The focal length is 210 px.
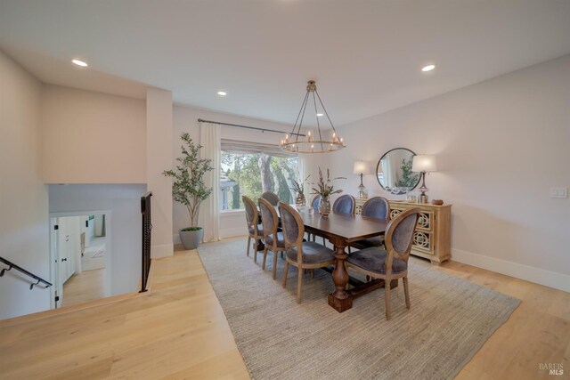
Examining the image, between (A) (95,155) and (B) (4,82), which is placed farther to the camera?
(A) (95,155)

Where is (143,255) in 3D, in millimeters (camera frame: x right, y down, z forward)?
(-1571, 733, 2285)

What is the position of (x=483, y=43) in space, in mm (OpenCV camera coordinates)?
(2030, -1505, 2104)

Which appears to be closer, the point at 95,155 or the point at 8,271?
the point at 8,271

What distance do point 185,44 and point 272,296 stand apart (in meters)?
2.83

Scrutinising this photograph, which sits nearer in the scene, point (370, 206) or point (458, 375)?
point (458, 375)

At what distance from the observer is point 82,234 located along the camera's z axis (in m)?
6.12

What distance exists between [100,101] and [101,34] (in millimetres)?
1988

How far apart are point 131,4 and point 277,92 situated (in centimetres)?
201

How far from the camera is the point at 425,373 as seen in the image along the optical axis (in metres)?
1.33

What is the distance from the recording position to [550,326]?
5.77 ft

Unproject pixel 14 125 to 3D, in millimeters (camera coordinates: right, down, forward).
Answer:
(-3278, -778, 2490)

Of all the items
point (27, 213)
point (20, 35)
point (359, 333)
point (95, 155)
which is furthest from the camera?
point (95, 155)

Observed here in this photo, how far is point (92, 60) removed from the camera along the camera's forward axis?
2.48 m

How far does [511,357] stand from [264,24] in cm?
327

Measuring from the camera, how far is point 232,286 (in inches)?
95.4

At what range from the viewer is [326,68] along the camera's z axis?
2.60 metres

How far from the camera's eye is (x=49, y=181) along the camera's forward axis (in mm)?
3203

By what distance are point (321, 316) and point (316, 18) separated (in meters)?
2.66

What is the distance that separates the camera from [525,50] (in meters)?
2.22

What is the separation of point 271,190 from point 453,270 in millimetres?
3837

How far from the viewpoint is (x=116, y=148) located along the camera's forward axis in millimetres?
3604

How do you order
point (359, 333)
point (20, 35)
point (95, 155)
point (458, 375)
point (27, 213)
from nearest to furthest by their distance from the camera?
point (458, 375)
point (359, 333)
point (20, 35)
point (27, 213)
point (95, 155)
